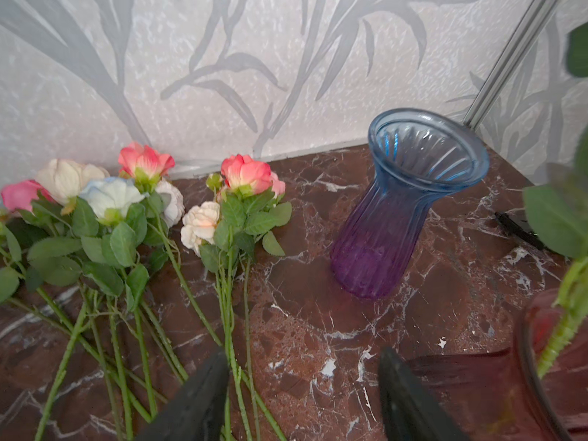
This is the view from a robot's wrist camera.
Suppose a robot labels objects in order along a horizontal pass, and the green stem at (61,374) gets a later label than the purple-blue vase at (430,156). Did it start at the left or right?
Answer: right
Scanning the image right to left, which of the green stem at (61,374) or the purple-blue vase at (430,156) would the arm reach last?
Answer: the green stem
If each object's y is its pixel distance from the top edge of the image, which is nearer zero, the purple-blue vase at (430,156) or the green stem at (61,374)?
Answer: the purple-blue vase
